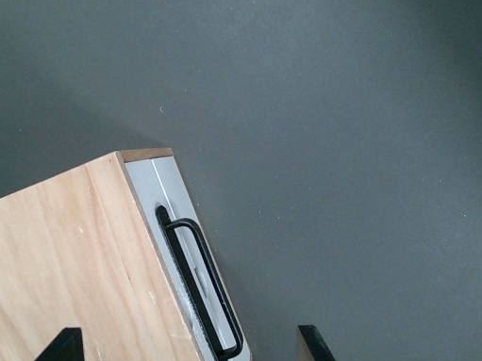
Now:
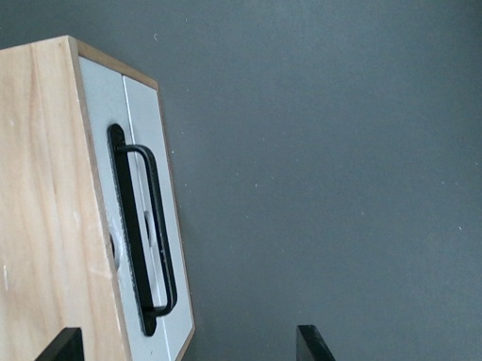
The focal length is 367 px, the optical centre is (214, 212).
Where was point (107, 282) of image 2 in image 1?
[188, 342]
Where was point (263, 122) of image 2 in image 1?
[272, 161]
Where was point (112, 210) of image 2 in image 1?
[176, 280]
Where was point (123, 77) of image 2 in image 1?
[151, 161]
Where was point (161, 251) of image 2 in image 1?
[223, 303]
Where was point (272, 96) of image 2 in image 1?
[275, 138]
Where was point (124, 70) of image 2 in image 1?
[151, 153]
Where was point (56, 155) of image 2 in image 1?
[124, 249]
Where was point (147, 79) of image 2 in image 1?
[165, 150]
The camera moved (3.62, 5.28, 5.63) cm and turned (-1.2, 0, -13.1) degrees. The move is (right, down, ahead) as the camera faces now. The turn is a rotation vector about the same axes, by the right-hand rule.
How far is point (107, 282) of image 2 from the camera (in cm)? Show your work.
Match in image 1: (188, 342)
Lens distortion: small
With the camera's turn undone = (188, 342) rotated by (1.2, 0, 13.1) degrees = (160, 324)
Shift in x = 160 - 107 = 53 px
Pixels from centre = 160 - 214 = -54 px
Depth = (focal length × move right - pixels from centre × move ahead) / shift = (367 × 3.62 - (-54) × 5.63) / 53 = (1328.54 - (-304.02)) / 53 = 1632.56 / 53 = 30.8 cm
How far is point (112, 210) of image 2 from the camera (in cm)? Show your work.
Match in image 1: (176, 280)
Lens distortion: small
With the camera's turn undone = (176, 280) rotated by (1.2, 0, 13.1) degrees = (163, 262)
Shift in y = 262 - 210 = 52 px
Pixels from centre = 262 - 212 = 50 px
Depth = (focal length × move down - pixels from centre × move ahead) / shift = (367 × 5.28 - 50 × 5.63) / 52 = (1937.76 - 281.5) / 52 = 1656.26 / 52 = 31.9 cm
